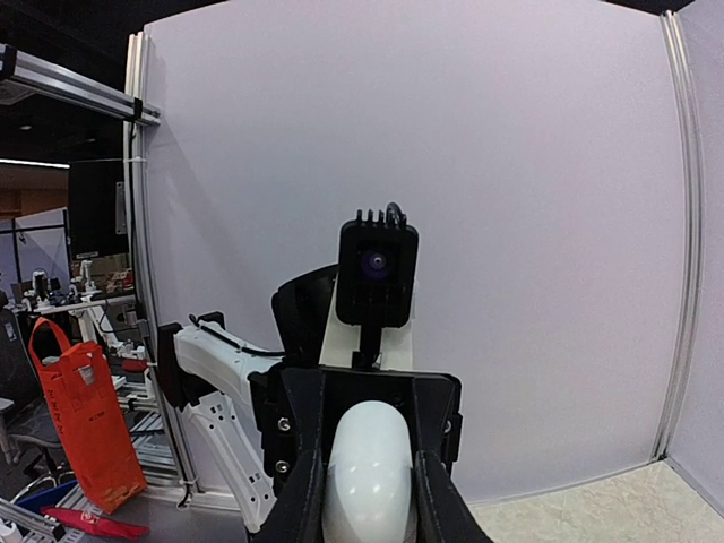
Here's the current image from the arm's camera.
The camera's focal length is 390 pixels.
1. how far is the spot at pixel column 84, row 148 from the spot at pixel column 74, row 86 in real life
A) 4245 mm
B) 2644 mm
A
2. how far is the spot at pixel column 215, row 384 from the spot at pixel column 640, row 510 in real life
A) 1412 mm
B) 733 mm
C) 380 mm
D) 2721 mm
B
3. how far is the spot at pixel column 595, row 436 from the spot at pixel column 91, row 23 in real life
A) 9639 mm
B) 3844 mm
C) 6087 mm
D) 15264 mm
B
4. What's the camera's distance to the spot at pixel column 640, row 510?
A) 474 mm
B) 3193 mm
C) 896 mm
D) 1691 mm
A
5. For this image, is the camera closer to the spot at pixel column 595, row 436 or not, when compared with the spot at pixel column 74, row 86?
A) No
B) Yes
A
6. From the camera, how far is the spot at pixel column 84, row 148?
A) 5409 mm
B) 3387 mm
B
